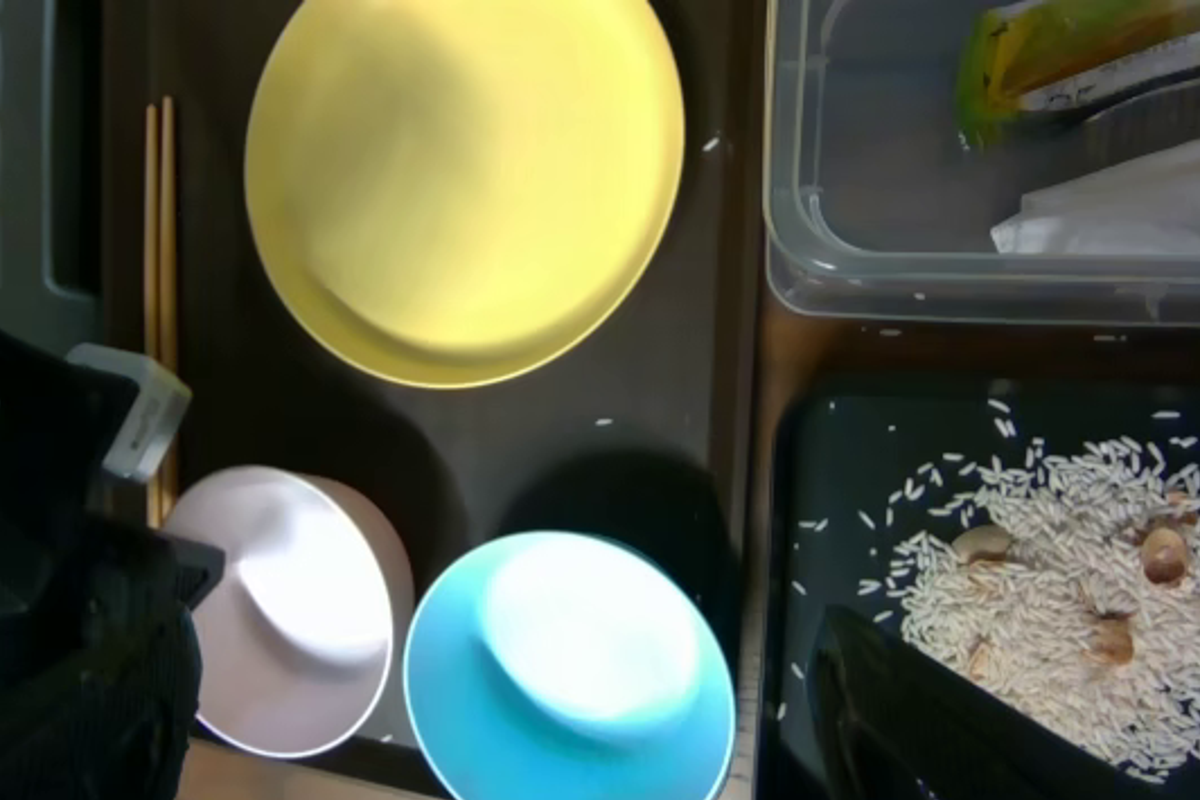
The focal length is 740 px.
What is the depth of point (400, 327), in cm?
31.9
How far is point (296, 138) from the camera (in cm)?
32.3
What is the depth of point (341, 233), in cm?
32.4
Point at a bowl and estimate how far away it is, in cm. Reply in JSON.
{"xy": [303, 618], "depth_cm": 34.3}
